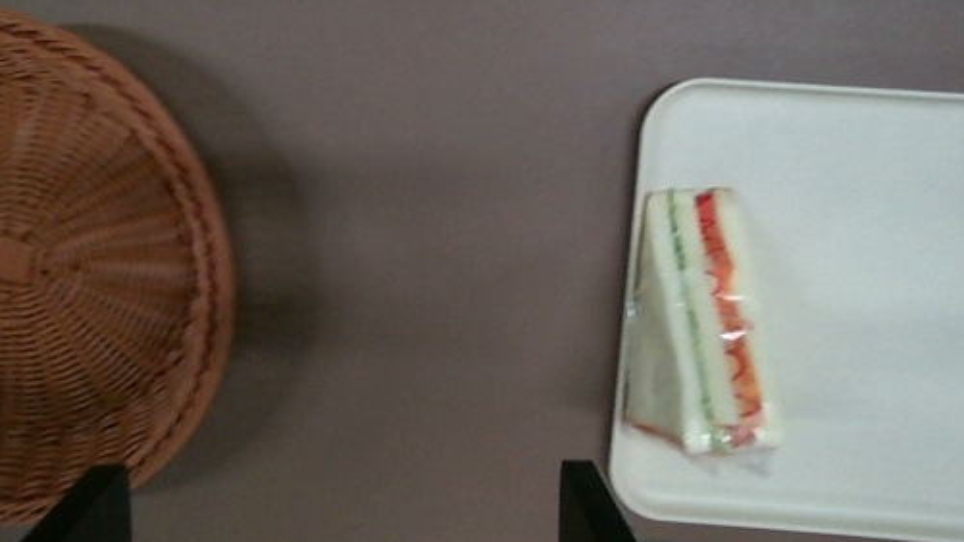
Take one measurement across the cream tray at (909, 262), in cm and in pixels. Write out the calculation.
Actual span ~ 26.6 cm
Edges: (834, 531), (861, 88)
Span in the image = sqrt((861 - 834)**2 + (531 - 88)**2) = 444 px
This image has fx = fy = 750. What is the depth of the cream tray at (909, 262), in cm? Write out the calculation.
Depth = focal length * actual span / span in the image = 750 * 26.6 / 444 = 44.9 cm
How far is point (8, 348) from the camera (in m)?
0.454
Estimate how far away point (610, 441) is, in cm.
45.4
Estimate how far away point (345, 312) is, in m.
0.453
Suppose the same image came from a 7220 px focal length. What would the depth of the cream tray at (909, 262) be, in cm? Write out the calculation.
Depth = focal length * actual span / span in the image = 7220 * 26.6 / 444 = 432.5 cm
